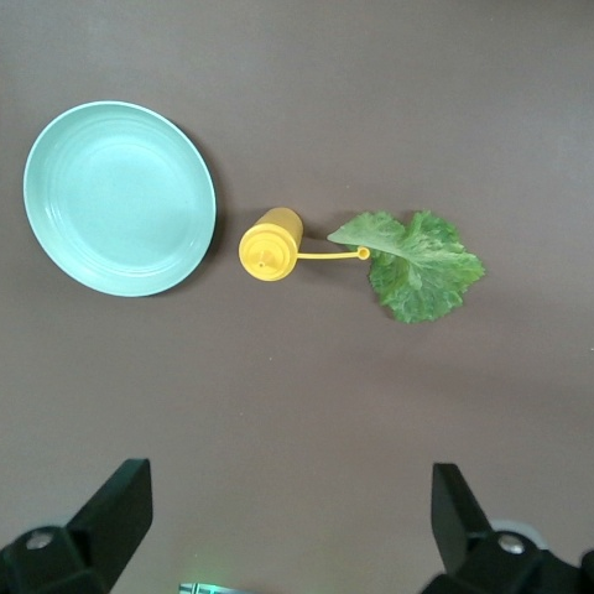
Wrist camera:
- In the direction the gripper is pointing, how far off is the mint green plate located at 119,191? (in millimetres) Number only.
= 364
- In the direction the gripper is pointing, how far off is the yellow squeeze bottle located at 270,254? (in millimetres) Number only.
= 224
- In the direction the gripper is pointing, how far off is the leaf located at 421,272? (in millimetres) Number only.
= 361
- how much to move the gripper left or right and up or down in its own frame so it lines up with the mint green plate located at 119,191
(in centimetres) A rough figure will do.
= 21 left; 13 up
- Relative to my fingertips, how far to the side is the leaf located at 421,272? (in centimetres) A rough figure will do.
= 12 right
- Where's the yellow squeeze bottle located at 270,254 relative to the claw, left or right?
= left
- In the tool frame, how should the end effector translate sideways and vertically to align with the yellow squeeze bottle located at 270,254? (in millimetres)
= 32 left; 70 up
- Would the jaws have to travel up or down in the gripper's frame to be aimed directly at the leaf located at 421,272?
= up
